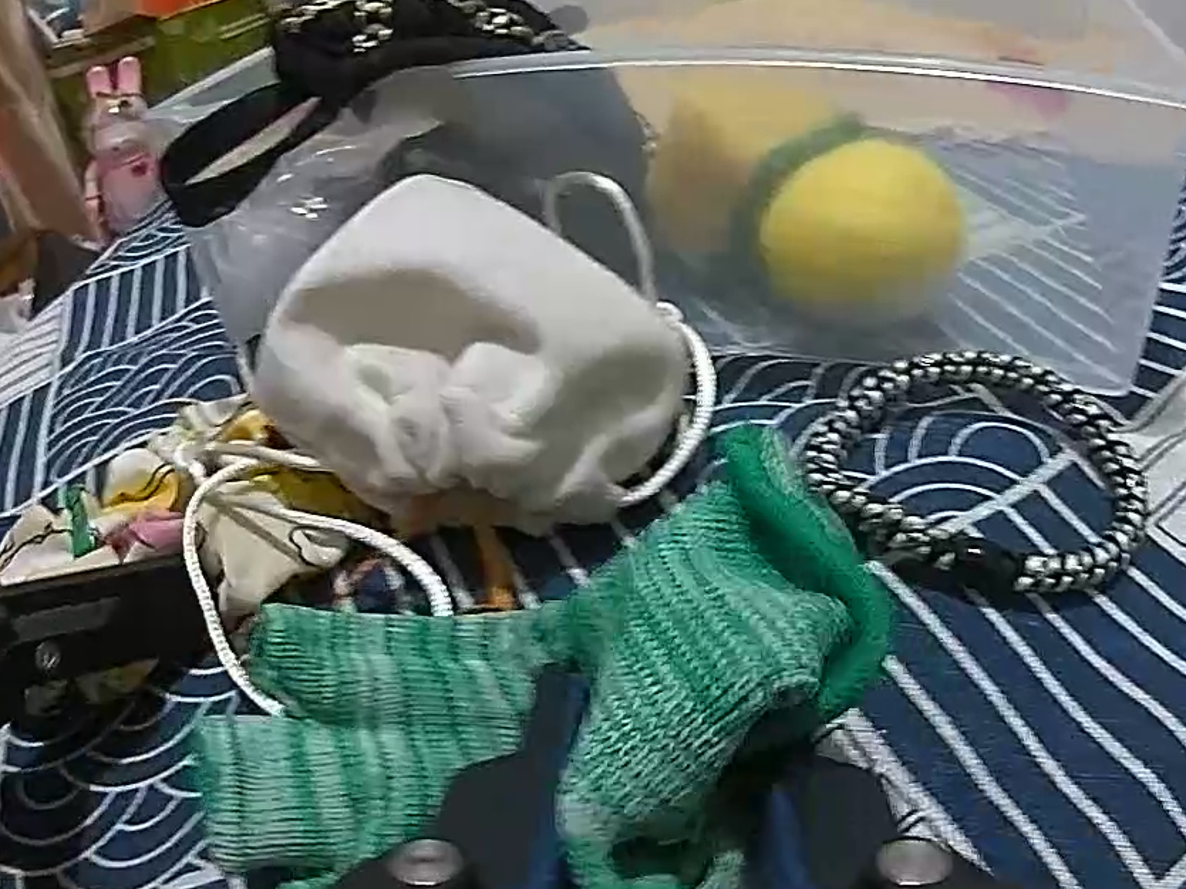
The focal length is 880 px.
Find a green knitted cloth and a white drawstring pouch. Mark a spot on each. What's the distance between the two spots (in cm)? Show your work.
Green knitted cloth: at (683, 666), depth ~ 9.8 cm
White drawstring pouch: at (469, 367), depth ~ 14.4 cm
Difference in the image plane ~ 5.3 cm
Depth difference = 14.4 - 9.8 = 4.6 cm
Distance = sqrt(difference in the image plane**2 + depth difference**2) = sqrt(5.3**2 + 4.6**2) = 7.0 cm
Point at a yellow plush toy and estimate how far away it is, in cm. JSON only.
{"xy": [861, 225], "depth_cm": 16.8}
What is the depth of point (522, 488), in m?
0.145
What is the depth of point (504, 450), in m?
0.140
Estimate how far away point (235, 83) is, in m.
0.218
